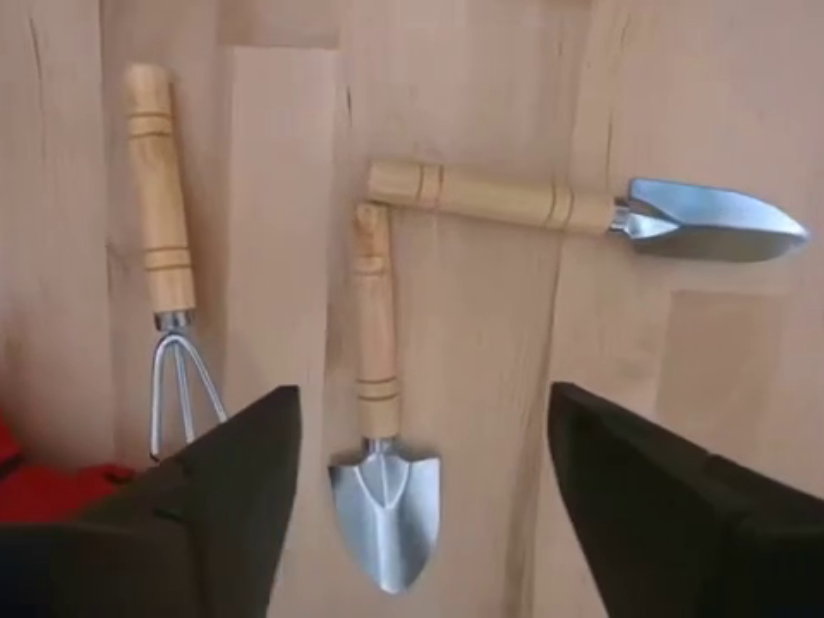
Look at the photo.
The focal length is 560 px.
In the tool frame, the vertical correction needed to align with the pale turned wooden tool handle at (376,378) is 5cm down.
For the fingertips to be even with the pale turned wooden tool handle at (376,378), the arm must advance 10cm.
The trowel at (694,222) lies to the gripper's right.
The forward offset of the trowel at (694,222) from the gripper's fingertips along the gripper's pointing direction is 12cm.
